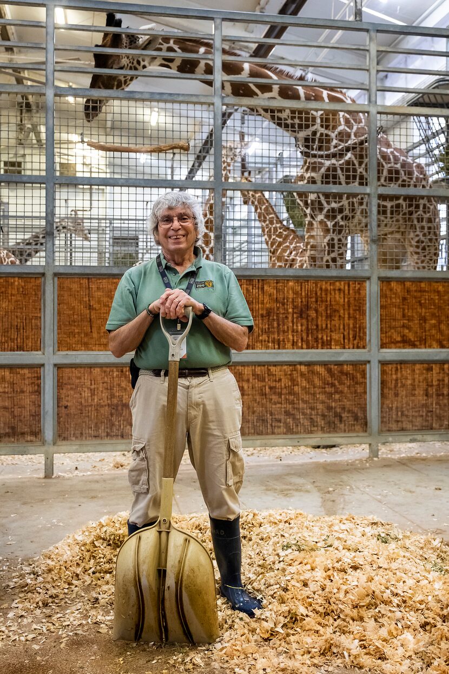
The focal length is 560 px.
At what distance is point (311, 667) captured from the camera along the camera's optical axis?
6.58 feet

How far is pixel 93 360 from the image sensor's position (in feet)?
15.4

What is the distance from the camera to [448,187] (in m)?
5.93

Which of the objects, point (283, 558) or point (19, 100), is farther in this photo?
point (19, 100)

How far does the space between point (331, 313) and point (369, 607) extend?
310 centimetres

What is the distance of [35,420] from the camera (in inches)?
185

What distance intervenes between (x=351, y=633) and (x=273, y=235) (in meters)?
4.78

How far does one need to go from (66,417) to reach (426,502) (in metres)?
2.87

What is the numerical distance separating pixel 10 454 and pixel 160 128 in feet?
35.8

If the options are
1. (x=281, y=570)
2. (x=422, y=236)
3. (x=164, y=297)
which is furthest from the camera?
(x=422, y=236)

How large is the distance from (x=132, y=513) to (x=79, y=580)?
671 millimetres

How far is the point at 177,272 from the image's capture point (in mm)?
2389

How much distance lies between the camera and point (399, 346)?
522cm

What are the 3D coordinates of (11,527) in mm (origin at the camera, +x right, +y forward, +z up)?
(-1331, 3518, -1184)

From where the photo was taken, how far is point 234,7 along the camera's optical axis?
32.4 ft

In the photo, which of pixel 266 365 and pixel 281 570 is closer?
pixel 281 570

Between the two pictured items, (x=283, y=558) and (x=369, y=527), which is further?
(x=369, y=527)

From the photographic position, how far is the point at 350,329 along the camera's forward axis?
5148mm

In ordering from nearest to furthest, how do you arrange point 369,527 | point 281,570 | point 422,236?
1. point 281,570
2. point 369,527
3. point 422,236

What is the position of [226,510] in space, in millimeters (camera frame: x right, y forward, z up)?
(10, 2350, -721)

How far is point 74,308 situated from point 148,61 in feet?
11.2

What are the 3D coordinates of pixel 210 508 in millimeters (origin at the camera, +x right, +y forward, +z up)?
(-58, 2383, -724)

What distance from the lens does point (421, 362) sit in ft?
17.3
